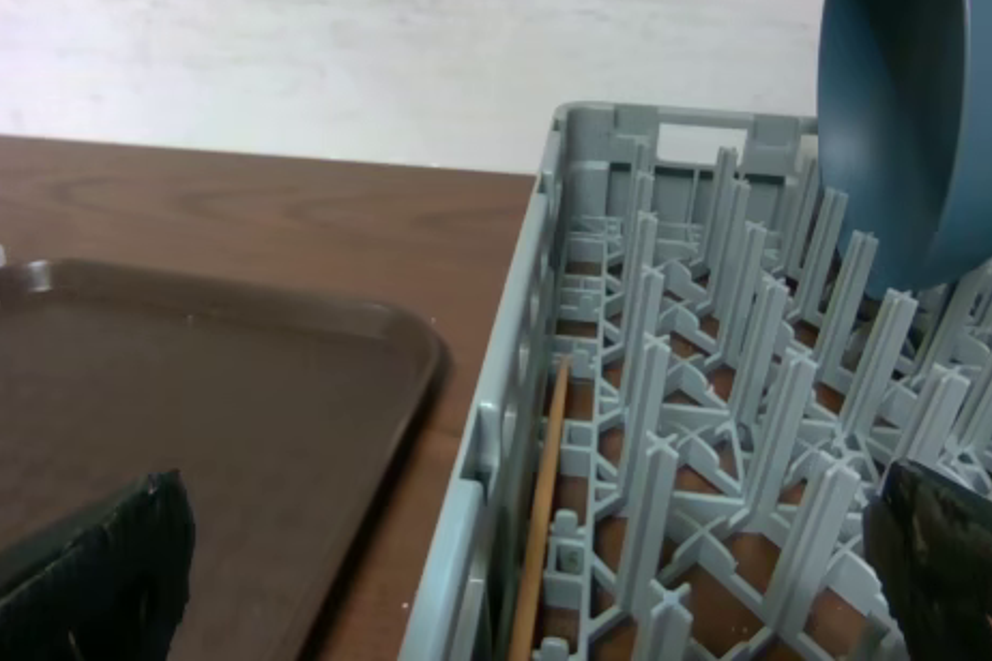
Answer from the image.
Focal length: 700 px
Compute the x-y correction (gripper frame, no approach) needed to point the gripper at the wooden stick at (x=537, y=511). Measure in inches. Right by 0.2 in, down by 5.1 in.
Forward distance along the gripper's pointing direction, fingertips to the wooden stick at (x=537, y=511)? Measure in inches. 5.5 in.
